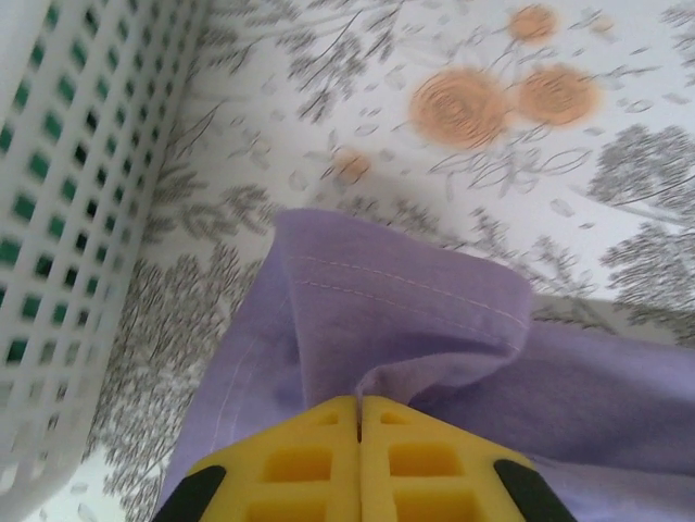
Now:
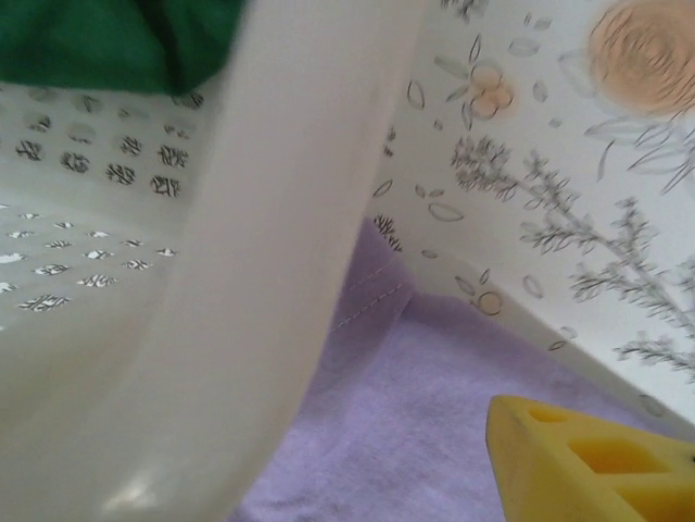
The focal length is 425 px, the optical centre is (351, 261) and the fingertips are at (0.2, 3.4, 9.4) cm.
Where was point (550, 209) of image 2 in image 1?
[421, 232]
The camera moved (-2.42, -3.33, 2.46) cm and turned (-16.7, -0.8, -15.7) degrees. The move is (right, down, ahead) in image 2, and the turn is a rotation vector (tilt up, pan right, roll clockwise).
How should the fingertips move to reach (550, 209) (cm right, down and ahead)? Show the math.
In image 1: (421, 232)
Lens distortion: small
With the camera's turn undone = (421, 232) rotated by (16.7, 0.8, 15.7) degrees = (455, 126)
Shift in x = 455 - 550 = -95 px
Pixels from centre = 455 - 351 = 104 px
Depth = (focal length * move right - pixels from centre * move ahead) / shift = (425 * (-2.42) - 104 * 2.46) / (-95) = (-1028.5 - 255.84) / (-95) = -1284.34 / (-95) = 13.5 cm
Right of the camera = (x - centre x) * depth / focal length = (550 - 351) * 13.5 / 425 = 6.3 cm
Down from the camera = (y - centre y) * depth / focal length = (209 - 261) * 13.5 / 425 = -1.7 cm
From the fingertips = (right, down, depth) - fingertips = (6.3, -1.7, 13.5) - (0.2, 3.4, 9.4) = (6.1, -5.1, 4.1) cm
Would closing now pinch that exact spot? no
